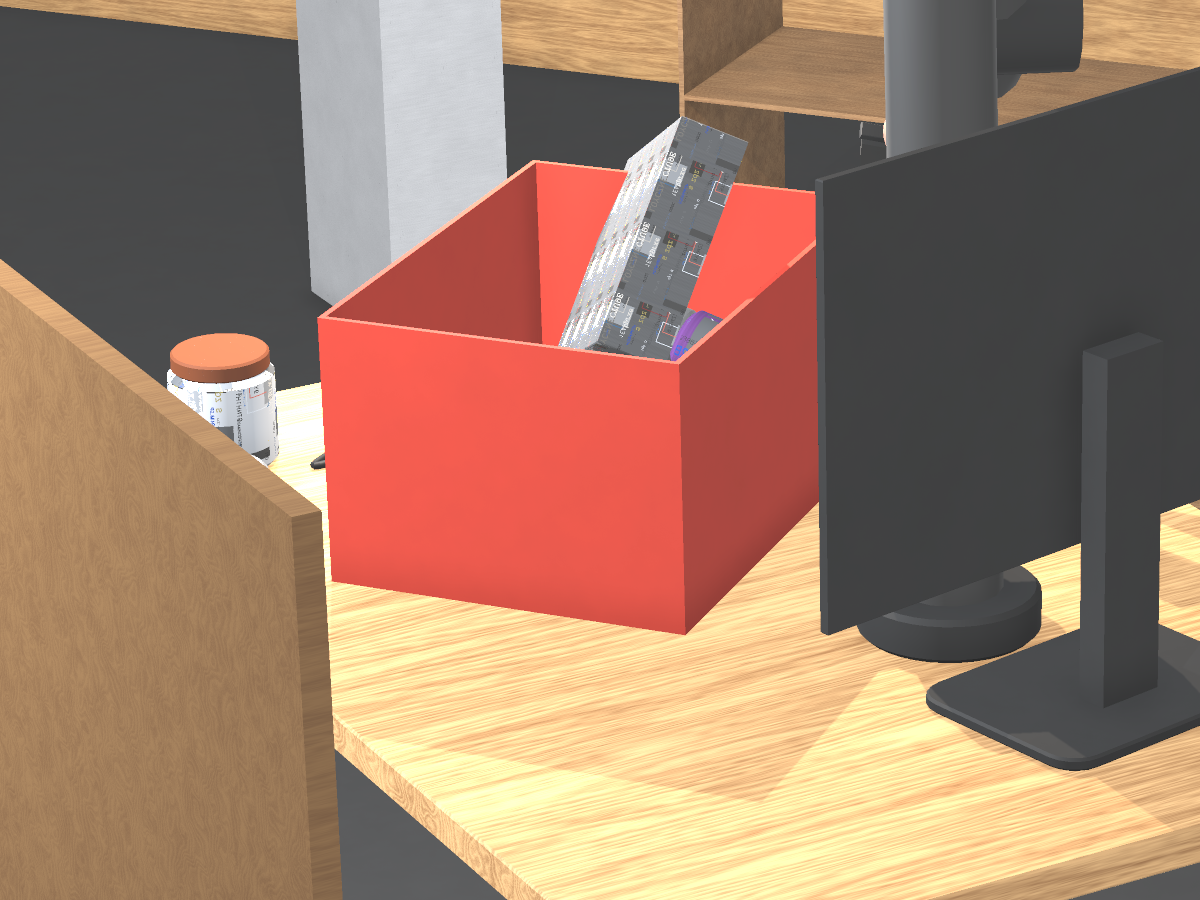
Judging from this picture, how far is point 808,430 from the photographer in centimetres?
382.2

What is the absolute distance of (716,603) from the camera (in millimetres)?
3682

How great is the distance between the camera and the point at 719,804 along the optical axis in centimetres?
336.0

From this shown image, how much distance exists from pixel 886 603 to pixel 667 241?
0.499 m

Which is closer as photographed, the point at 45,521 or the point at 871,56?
the point at 45,521

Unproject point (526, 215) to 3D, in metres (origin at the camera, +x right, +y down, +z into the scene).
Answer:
(-0.061, -0.195, 3.990)

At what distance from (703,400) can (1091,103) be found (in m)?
0.436

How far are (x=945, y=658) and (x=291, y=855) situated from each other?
2.424ft

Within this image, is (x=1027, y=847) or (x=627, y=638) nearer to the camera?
(x=1027, y=847)

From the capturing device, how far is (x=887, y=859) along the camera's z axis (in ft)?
10.740

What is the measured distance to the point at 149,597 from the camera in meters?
3.124

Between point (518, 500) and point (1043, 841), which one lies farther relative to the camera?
point (518, 500)

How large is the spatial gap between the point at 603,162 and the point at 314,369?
941 millimetres

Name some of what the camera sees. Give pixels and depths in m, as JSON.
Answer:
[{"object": "box", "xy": [655, 242], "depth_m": 3.722}, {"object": "monitor", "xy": [1021, 401], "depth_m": 3.359}]

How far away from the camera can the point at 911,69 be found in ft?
11.419

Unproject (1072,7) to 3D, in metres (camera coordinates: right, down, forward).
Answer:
(0.353, -0.331, 3.578)

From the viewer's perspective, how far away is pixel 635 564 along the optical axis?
3.625 metres

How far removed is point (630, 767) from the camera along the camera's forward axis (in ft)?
11.217
